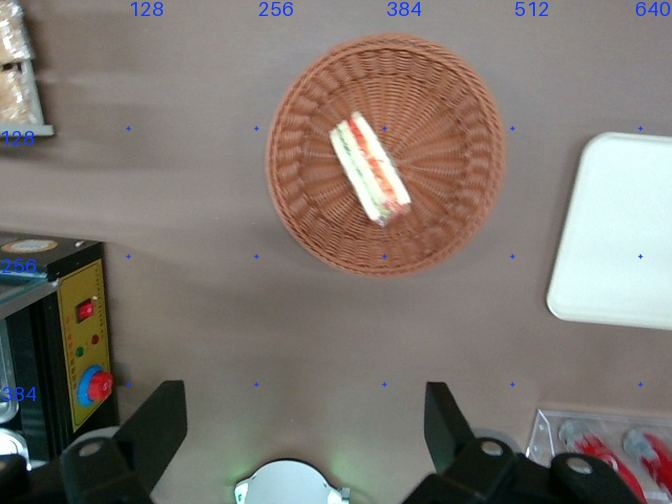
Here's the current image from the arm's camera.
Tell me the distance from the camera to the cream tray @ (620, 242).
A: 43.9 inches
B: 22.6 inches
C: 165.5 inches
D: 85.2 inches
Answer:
B
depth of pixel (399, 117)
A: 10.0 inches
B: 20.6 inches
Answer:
B
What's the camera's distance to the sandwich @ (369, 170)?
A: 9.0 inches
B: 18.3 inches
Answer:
B
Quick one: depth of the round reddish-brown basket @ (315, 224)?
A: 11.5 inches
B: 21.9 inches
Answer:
B
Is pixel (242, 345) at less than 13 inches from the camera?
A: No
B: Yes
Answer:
A
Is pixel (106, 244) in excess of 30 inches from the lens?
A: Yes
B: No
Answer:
B
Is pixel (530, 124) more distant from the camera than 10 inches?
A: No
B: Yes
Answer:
B
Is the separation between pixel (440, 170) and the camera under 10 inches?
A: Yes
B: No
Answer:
B
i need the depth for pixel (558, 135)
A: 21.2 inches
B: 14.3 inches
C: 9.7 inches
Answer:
A
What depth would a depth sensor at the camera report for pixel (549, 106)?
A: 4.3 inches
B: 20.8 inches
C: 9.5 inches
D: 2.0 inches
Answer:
B
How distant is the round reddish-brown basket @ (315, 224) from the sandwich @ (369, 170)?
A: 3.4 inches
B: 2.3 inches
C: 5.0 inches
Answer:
C
